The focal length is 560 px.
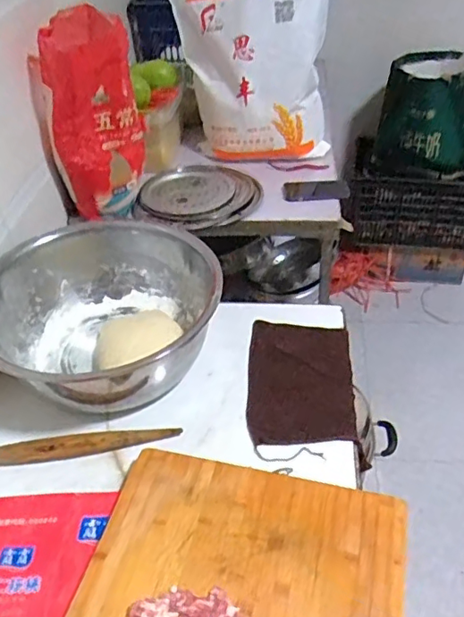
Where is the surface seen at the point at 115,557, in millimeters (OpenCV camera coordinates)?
(-139, 299, 669)

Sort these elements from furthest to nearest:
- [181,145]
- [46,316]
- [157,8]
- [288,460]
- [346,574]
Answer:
[157,8] → [181,145] → [46,316] → [288,460] → [346,574]

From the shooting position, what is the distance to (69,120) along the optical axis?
114.9 centimetres

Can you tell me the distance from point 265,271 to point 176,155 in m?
0.408

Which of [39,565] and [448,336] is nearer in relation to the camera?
[39,565]

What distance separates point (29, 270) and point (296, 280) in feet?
2.456

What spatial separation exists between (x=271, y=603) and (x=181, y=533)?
5.35 inches

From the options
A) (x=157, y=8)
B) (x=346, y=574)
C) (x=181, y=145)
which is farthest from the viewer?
(x=157, y=8)

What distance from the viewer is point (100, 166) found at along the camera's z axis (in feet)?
3.993

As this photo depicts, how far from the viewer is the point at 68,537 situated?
731mm

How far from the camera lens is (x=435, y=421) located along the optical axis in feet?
5.519

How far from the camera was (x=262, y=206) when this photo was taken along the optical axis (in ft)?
4.191

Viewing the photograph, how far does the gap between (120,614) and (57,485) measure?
238 mm

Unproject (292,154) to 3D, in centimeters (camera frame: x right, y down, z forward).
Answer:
(15.5, -39.1, 141.8)

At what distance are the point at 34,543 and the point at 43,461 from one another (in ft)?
0.403

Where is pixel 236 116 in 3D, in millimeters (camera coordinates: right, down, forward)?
(12, -477, 1391)

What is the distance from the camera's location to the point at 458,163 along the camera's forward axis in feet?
7.266

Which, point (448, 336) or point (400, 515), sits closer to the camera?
point (400, 515)

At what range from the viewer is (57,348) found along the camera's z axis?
3.326 feet

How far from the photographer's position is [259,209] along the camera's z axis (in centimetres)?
127.2

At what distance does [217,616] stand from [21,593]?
0.249 metres

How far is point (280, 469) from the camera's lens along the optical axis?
0.801 meters
